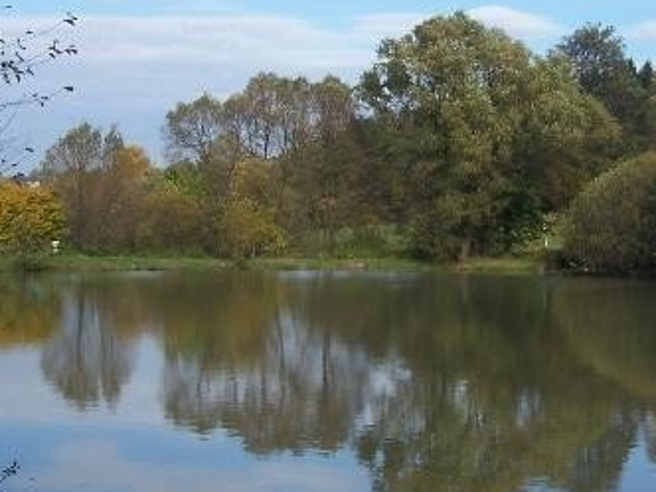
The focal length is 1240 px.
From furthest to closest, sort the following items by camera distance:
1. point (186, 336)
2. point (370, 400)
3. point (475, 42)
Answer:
point (475, 42) → point (186, 336) → point (370, 400)

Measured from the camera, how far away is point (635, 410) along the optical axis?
631 inches

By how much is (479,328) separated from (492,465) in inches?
557

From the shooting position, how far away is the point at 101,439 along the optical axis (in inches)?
582

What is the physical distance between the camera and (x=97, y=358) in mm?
22535

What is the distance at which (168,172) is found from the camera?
66.6 meters

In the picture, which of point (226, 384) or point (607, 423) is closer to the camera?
point (607, 423)

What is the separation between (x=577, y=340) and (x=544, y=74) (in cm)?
2665

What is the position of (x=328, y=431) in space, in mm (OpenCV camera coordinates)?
(22, 2215, 14993)

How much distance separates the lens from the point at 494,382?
1863 cm

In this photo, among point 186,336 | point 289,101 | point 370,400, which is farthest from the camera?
point 289,101

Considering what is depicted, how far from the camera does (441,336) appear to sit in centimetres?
2525

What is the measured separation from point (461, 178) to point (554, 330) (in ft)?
72.2

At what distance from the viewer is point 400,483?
1209cm

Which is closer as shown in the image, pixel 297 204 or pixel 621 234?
pixel 621 234

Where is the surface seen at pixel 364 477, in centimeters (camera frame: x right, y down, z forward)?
(37, 229, 1242)

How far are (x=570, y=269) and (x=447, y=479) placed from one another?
117 ft

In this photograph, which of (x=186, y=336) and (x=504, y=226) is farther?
(x=504, y=226)

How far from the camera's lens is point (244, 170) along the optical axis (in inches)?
2180

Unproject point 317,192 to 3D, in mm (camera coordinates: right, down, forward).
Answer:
(-462, -2407, 56255)

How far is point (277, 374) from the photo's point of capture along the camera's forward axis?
20.0 metres

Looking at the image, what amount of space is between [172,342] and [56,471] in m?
11.7

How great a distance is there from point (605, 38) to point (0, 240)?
6534 cm
